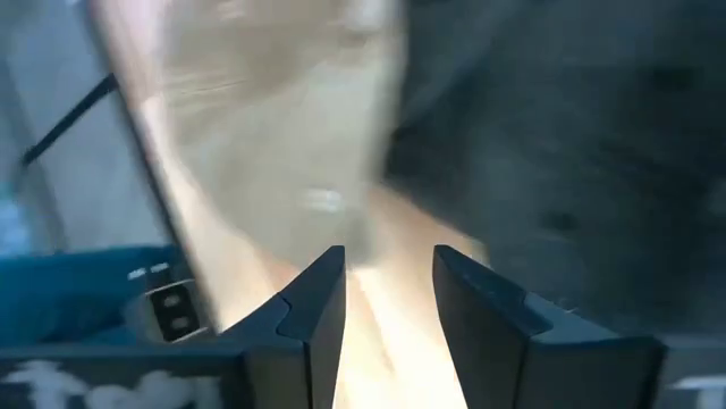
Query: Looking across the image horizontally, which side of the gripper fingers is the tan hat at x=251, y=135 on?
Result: left
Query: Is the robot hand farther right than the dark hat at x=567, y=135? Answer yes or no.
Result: no
